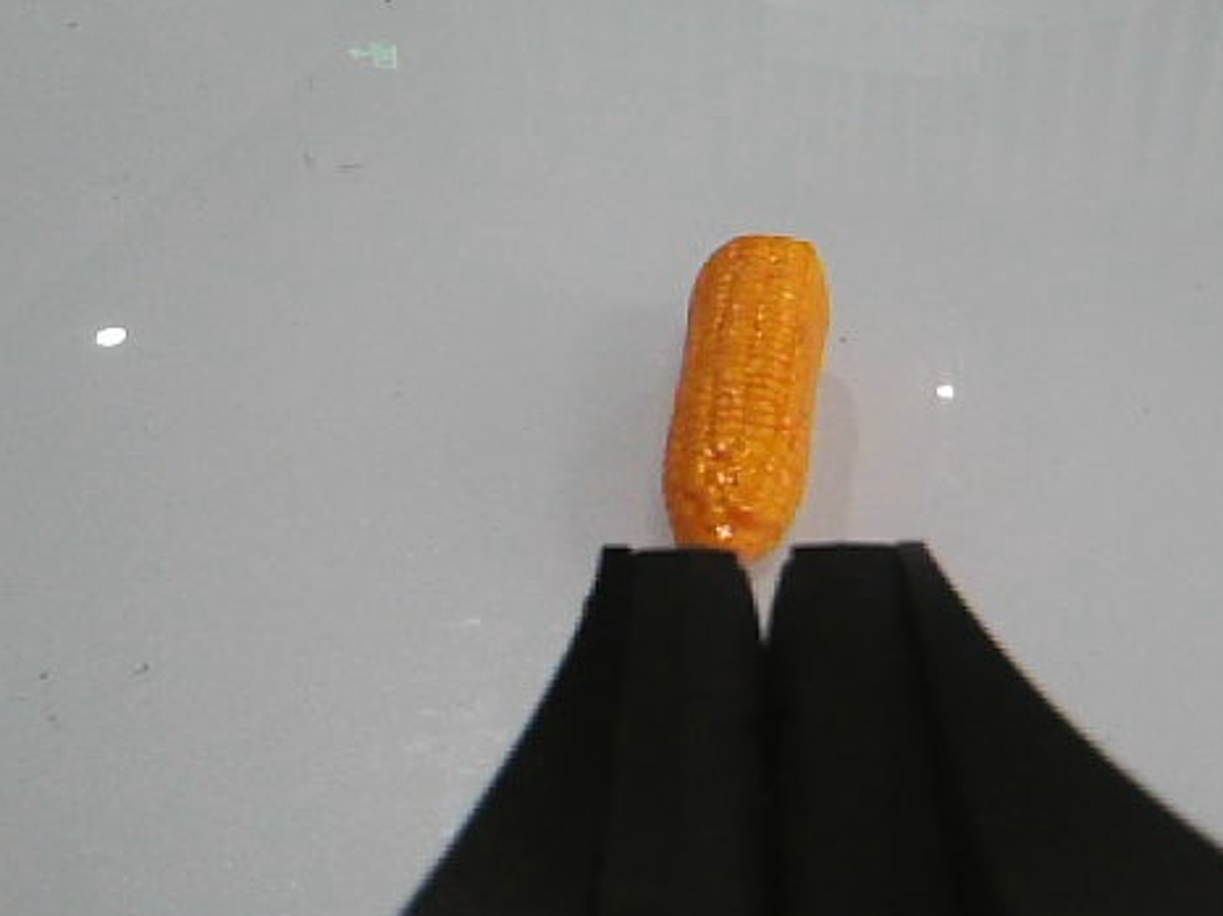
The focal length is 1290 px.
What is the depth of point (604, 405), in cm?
41.1
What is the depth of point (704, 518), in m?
0.326
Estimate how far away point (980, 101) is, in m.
0.619
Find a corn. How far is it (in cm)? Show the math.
Location: (738, 444)
Edges: (678, 384), (811, 403)
Size in pixels = √((811 − 678)² + (403 − 384)²) = 134 px
Real size ≈ 3.8 cm
Depth = focal length × real size / size in pixels = 1290 × 3.8 / 134 = 36.6 cm
